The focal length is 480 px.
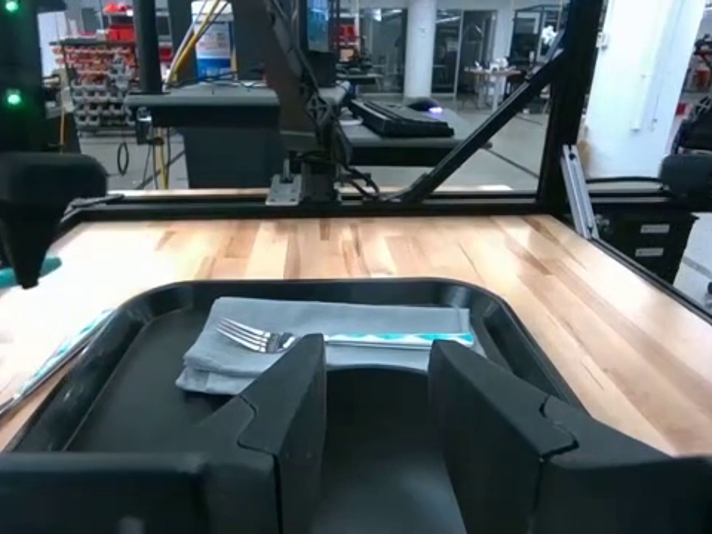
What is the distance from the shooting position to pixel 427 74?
14.358 ft

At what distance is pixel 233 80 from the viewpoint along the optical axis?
1.247 meters

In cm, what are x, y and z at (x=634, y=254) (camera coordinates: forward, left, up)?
(79.2, -44.9, 2.0)

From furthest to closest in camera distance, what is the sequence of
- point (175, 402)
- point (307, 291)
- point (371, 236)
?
point (371, 236) > point (307, 291) > point (175, 402)

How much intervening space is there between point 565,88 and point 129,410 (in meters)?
0.692

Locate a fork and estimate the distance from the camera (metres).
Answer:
(245, 335), 0.402 metres

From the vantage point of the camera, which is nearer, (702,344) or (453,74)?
(702,344)

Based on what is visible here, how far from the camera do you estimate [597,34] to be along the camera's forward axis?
0.671m

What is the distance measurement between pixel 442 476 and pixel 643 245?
0.664m

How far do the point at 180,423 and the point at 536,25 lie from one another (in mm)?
4831

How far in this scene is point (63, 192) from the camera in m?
0.297

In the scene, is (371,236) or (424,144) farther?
(424,144)

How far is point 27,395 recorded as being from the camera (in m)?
0.343

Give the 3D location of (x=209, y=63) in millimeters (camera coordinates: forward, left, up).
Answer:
(1269, 392, 546)

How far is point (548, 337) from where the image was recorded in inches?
17.03

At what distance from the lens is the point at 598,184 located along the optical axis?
2.785 ft

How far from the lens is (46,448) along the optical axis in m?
0.282

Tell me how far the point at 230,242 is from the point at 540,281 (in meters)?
0.383
